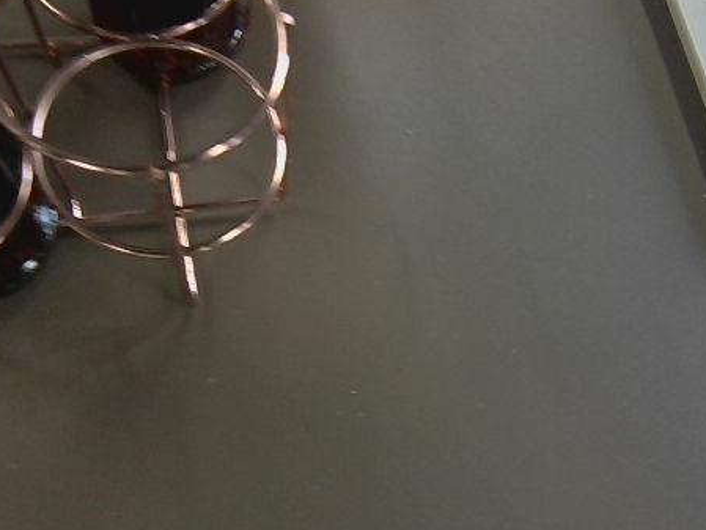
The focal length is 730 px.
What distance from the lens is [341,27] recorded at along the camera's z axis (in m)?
0.400

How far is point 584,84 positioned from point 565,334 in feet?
0.476

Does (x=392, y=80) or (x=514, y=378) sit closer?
(x=514, y=378)

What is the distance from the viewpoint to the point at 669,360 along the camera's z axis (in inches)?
13.22

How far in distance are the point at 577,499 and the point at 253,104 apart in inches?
9.58

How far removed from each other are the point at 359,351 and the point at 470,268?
2.71 inches

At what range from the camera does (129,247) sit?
33.5 cm

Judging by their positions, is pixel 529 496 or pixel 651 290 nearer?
pixel 529 496

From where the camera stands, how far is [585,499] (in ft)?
1.014

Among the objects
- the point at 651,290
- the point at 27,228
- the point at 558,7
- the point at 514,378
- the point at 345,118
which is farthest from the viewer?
the point at 558,7

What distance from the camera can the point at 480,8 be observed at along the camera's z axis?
1.357ft

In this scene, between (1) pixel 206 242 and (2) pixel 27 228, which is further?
(1) pixel 206 242

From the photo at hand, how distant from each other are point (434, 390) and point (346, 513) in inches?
2.59

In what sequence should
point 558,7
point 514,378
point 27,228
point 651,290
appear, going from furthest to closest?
point 558,7 → point 651,290 → point 514,378 → point 27,228

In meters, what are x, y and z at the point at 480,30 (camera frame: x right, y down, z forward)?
(0.070, -0.129, 0.408)

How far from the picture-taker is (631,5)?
1.391ft

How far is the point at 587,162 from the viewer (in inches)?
14.92

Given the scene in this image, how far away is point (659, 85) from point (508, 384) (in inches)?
7.71

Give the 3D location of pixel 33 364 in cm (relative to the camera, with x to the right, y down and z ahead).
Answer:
(-13.7, 4.3, 31.5)

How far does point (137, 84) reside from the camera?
0.375m

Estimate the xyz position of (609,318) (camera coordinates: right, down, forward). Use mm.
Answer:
(121, 25, 344)

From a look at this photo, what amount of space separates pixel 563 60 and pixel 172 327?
0.830 ft

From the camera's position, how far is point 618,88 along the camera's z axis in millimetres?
400
